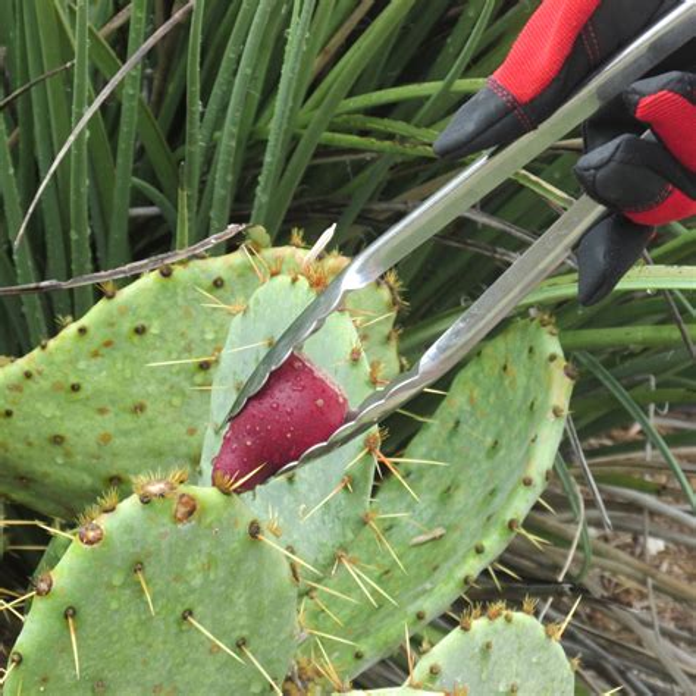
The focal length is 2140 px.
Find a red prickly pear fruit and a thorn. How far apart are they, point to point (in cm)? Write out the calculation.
Red prickly pear fruit: pixel (279, 423), depth ~ 87.9 cm
Thorn: pixel (72, 636), depth ~ 78.6 cm
Offset in the image plane ~ 10.5 cm
Depth offset = 87.9 - 78.6 = 9.3 cm
Total distance = sqrt(offset in the image plane**2 + depth offset**2) = sqrt(10.5**2 + 9.3**2) = 14.0 cm
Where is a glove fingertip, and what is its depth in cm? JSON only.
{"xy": [477, 127], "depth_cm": 81.0}
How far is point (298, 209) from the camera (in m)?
1.158
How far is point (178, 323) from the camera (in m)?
0.961
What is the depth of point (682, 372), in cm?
126.1
